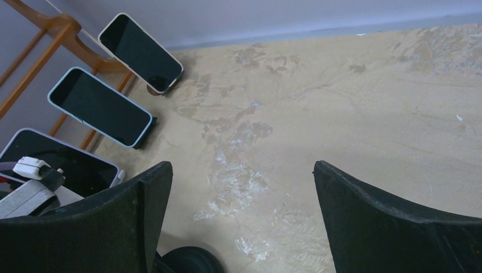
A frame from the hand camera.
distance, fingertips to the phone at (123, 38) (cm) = 42.7
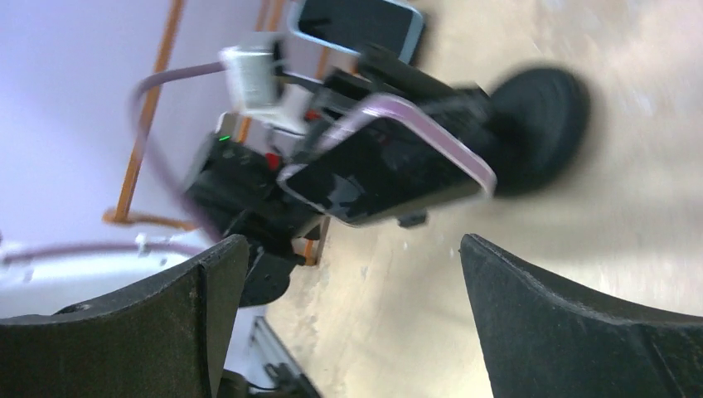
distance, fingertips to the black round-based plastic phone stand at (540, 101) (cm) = 20.2
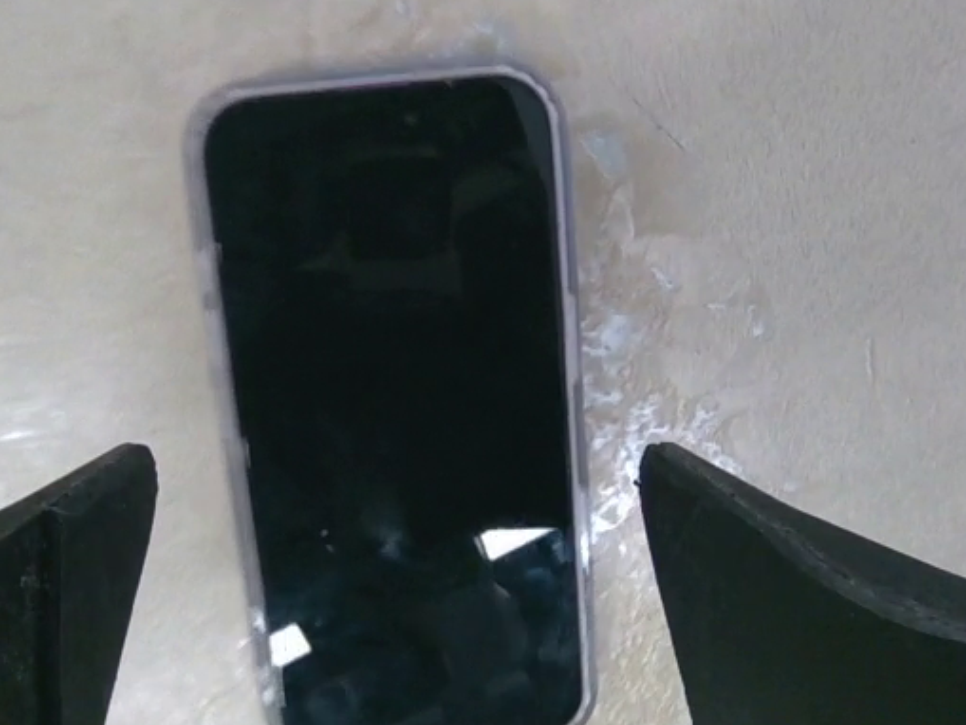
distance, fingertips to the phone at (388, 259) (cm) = 4.9
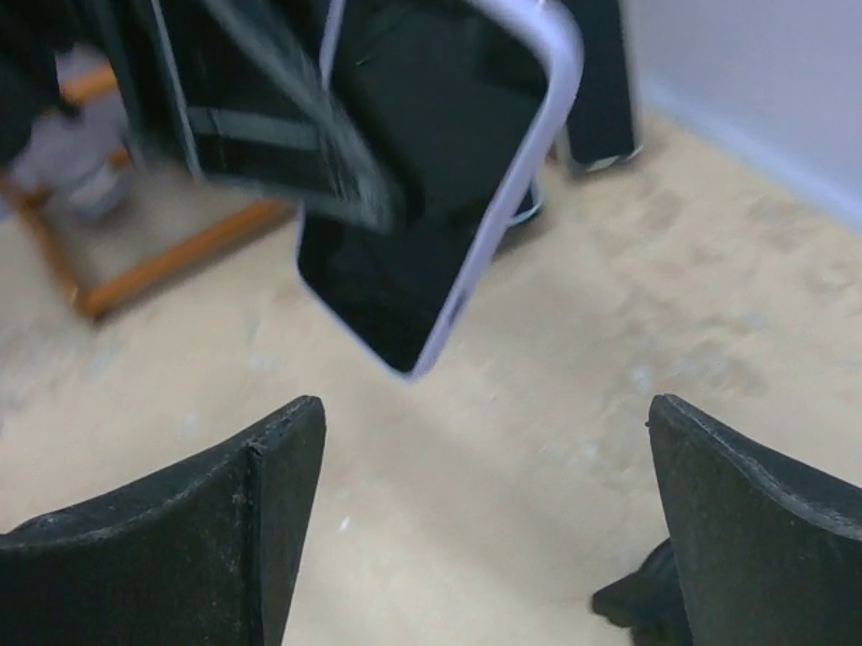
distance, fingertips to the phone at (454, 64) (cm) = 9.4
